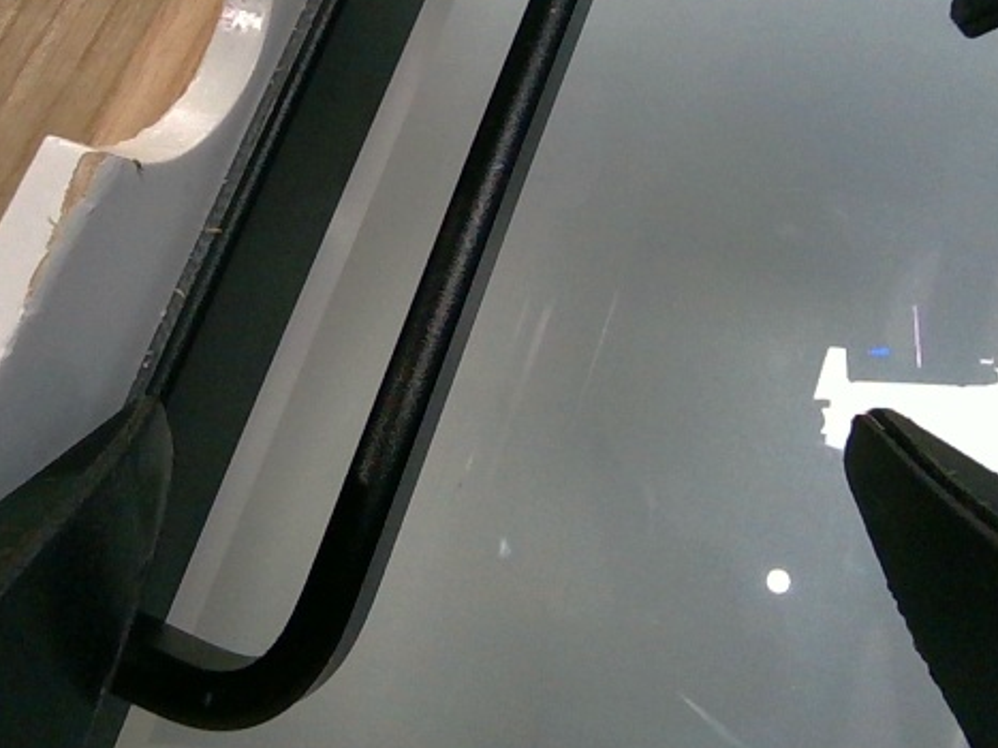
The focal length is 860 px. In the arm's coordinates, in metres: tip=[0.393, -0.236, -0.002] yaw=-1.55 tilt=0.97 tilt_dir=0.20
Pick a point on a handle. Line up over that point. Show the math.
Handle: pixel (494, 197)
Spot straight below the gripper: (589, 562)
Gap right in the image ≈ 0.000 m
Gap up in the image ≈ 0.032 m
Image right, in the arm's axes = (cos(yaw), sin(yaw)) = (cos(-1.55), sin(-1.55)) = (0.021, -1.000)
Image up, in the arm's axes = (-sin(yaw), cos(yaw)) = (1.000, 0.021)
Move = gap right × image right + gap up × image up = 0.000 × (0.021, -1.000) + 0.032 × (1.000, 0.021) = (0.032, 0.001) m
New position = tip + move = (0.393, -0.236) + (0.032, 0.001) = (0.425, -0.235) m
Length of the move = √(0.032² + 0.001²) = 0.032 m
Lined up before the move (within 0.02 m)? 0.032 ≥ 0.02, so no
